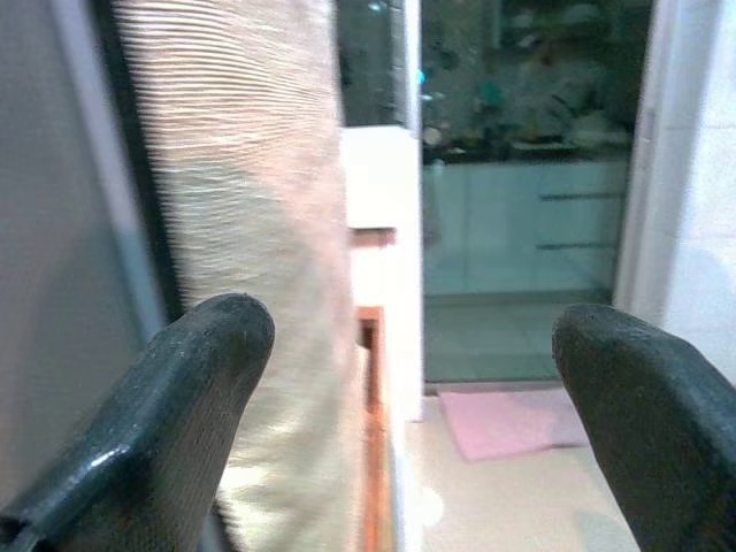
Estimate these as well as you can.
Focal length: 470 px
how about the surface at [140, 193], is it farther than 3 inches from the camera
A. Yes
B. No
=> A
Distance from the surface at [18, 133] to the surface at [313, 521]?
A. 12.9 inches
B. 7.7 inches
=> B
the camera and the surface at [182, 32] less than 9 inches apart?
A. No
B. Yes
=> B
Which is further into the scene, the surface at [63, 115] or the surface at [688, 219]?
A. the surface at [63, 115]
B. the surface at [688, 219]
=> B
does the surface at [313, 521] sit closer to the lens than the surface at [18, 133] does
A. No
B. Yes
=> A
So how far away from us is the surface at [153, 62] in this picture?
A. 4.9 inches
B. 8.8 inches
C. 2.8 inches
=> A
